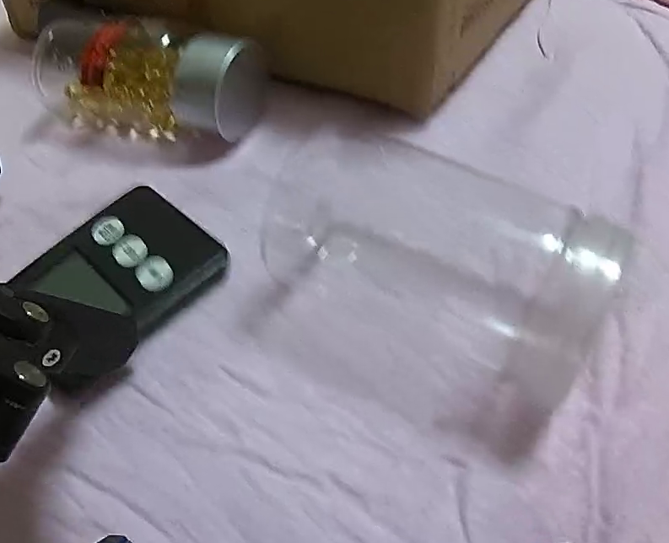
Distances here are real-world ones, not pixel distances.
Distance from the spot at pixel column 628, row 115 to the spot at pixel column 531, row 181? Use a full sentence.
The direct distance between the spot at pixel column 531, row 181 and the spot at pixel column 628, row 115 works out to 8 centimeters.

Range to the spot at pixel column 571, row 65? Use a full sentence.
The distance from the camera to the spot at pixel column 571, row 65 is 28 centimeters.

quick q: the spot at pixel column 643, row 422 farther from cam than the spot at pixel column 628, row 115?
Nope.

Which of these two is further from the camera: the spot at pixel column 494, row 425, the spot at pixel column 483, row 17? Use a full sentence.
For the spot at pixel column 494, row 425 versus the spot at pixel column 483, row 17, the deeper object is the spot at pixel column 483, row 17.

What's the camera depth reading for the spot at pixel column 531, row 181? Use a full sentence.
Measured from the camera, the spot at pixel column 531, row 181 is 23 centimeters away.

